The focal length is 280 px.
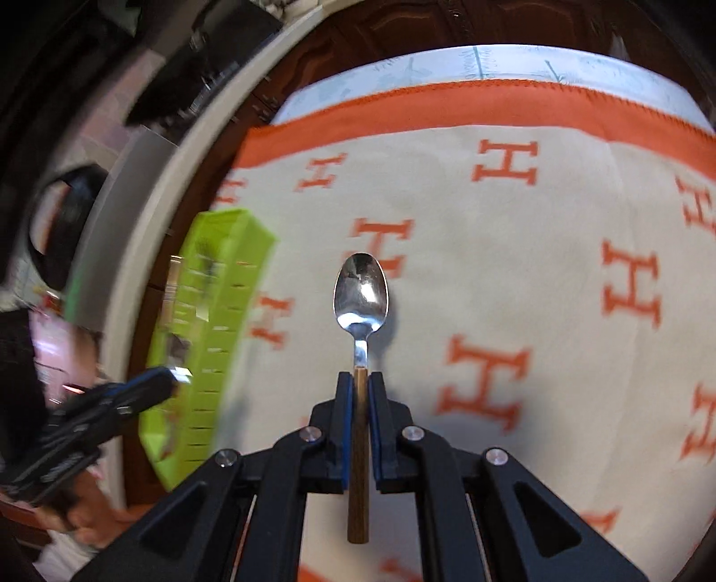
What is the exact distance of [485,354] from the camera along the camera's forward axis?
0.134 metres

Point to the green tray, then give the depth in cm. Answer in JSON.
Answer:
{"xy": [210, 340], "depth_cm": 21.1}

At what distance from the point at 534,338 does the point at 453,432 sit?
66mm

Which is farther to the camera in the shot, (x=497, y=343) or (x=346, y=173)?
(x=346, y=173)

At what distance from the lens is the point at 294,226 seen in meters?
0.241

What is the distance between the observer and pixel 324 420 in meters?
0.088

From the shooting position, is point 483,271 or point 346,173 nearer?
point 483,271

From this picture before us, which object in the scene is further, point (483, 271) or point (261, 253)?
point (261, 253)

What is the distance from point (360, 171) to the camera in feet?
0.712

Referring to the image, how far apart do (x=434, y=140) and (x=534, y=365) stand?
0.181m

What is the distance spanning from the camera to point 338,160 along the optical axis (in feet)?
0.778

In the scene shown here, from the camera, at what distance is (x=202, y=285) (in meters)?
0.290

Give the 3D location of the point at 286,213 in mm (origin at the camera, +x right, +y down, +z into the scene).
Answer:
(-72, -94, 253)

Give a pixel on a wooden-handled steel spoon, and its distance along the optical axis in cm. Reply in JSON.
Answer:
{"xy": [360, 291], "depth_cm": 14.4}

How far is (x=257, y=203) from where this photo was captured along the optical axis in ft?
0.950

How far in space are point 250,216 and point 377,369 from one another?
0.165 metres

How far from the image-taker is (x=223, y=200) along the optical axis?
0.332 meters

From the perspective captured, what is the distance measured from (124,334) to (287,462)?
0.420 m

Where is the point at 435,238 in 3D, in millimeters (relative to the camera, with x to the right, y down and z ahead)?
(49, -45, 166)
